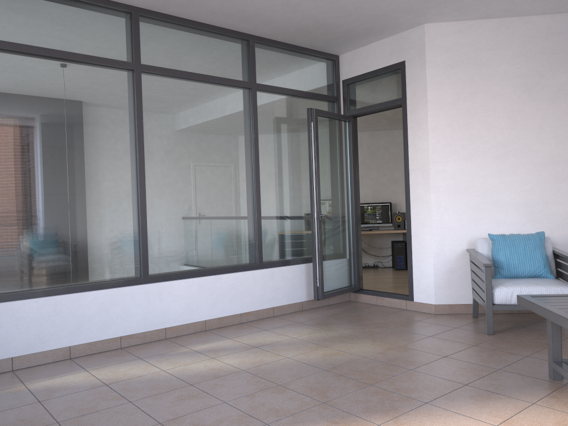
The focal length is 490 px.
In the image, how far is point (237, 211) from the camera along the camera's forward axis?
4.90m

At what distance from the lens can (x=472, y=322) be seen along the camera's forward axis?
4518mm

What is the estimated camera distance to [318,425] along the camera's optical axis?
2478 mm

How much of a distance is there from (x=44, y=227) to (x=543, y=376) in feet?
11.9

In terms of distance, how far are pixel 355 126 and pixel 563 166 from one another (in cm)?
222

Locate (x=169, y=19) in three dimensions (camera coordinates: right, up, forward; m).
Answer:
(-1.04, 1.75, 4.45)

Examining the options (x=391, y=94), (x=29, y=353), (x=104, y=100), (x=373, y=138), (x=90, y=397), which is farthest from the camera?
(x=373, y=138)

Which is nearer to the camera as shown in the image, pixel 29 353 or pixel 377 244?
pixel 29 353

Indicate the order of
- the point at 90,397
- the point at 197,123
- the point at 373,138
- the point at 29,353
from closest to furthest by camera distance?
the point at 90,397 < the point at 29,353 < the point at 197,123 < the point at 373,138

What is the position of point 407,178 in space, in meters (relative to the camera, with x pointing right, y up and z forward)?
(1.28, 0.36, 5.12)

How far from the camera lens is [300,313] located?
204 inches

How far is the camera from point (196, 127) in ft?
15.2

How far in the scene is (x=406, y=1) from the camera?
171 inches

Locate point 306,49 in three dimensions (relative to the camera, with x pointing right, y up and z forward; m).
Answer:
(0.25, 1.82, 5.49)

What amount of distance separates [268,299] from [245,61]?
2.44 meters

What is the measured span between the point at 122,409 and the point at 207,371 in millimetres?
720

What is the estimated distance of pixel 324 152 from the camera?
5310 mm

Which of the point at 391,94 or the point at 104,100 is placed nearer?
the point at 104,100

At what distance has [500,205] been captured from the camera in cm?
484

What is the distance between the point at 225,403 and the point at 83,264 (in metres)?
1.84

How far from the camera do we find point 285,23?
475 centimetres

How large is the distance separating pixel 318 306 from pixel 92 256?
2.53 m

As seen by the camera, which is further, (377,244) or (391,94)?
(377,244)
